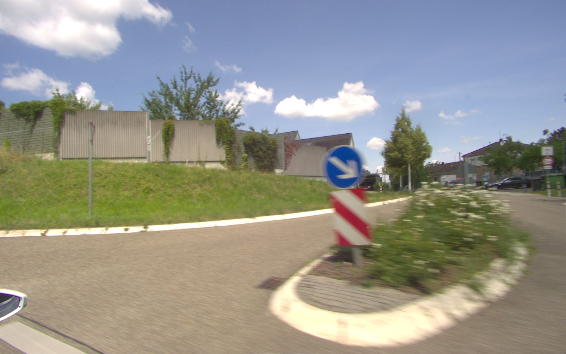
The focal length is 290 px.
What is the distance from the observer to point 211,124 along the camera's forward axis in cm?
1957

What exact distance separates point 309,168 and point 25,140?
64.1 ft

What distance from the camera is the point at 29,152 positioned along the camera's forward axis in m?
17.0

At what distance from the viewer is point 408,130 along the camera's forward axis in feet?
91.1

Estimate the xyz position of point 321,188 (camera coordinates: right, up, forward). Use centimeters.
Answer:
(292, -43, 2210)

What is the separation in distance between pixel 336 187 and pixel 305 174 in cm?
2031

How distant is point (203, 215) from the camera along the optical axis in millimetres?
10426

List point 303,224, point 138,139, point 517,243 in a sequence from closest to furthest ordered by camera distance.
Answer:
point 517,243 < point 303,224 < point 138,139

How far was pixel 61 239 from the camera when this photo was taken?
7.47m

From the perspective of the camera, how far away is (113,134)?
18206mm

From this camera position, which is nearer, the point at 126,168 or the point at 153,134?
the point at 126,168

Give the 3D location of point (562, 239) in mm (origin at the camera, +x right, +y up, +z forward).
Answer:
(6454, -1281, 6701)

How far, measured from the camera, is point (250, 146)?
819 inches

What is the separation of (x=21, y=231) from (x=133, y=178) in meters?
7.59

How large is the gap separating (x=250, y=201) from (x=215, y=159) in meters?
5.72

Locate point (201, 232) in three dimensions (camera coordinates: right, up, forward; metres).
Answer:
(-2.37, -1.40, 8.35)

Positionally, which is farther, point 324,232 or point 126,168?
point 126,168

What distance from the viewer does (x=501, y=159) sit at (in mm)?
40781

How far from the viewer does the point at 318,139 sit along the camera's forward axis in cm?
4639

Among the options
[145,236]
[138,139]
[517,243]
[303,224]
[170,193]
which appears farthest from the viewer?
[138,139]

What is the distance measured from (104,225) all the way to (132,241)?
78.0 inches

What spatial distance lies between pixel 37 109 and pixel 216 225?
16449mm

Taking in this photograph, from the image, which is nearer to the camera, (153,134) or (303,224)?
(303,224)
